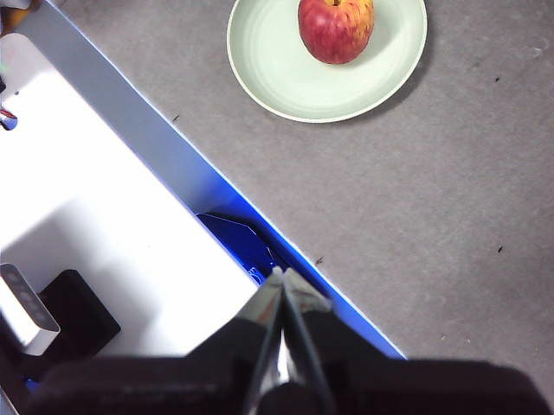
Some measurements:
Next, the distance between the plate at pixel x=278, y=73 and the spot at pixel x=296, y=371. 36.9cm
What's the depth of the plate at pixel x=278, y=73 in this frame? 42.0cm
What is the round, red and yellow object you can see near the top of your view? An apple.
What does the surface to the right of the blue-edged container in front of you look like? It is a plain grey surface with a few small dark specks on it.
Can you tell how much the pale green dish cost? No, I can't tell its price.
